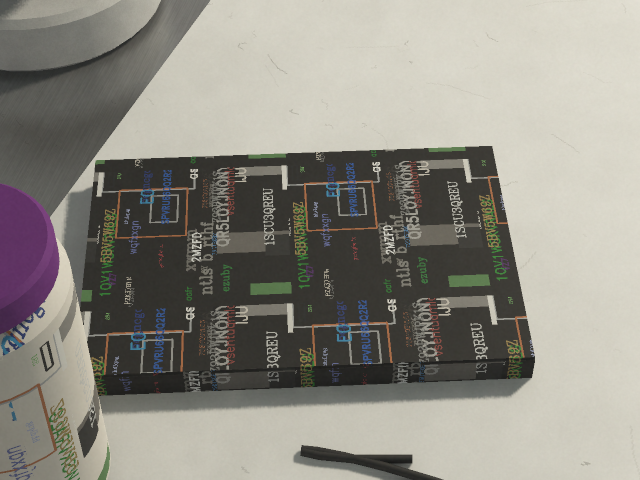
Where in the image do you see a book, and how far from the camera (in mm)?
(301,272), 590 mm

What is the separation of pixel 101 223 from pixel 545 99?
0.244 meters

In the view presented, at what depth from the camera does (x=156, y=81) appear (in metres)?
0.703

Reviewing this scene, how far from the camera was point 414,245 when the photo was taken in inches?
23.66

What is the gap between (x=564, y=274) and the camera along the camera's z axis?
0.606 metres

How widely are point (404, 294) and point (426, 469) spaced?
0.084 m

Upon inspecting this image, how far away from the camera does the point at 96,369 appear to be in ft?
1.813

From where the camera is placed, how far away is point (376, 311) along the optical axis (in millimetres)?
574

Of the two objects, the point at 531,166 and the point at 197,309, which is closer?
the point at 197,309

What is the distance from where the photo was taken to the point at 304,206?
61.9cm

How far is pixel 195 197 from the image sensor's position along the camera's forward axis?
2.045ft

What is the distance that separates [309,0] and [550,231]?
0.218 m

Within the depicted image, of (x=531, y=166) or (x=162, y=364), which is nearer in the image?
(x=162, y=364)

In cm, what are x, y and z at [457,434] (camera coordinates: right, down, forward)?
(5.7, 8.1, 54.5)

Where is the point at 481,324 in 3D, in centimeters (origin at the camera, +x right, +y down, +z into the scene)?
(7.0, 3.7, 56.8)

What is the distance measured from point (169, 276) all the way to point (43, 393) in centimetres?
14.6

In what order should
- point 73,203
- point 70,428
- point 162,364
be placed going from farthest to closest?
point 73,203, point 162,364, point 70,428

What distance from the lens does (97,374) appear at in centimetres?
55.1
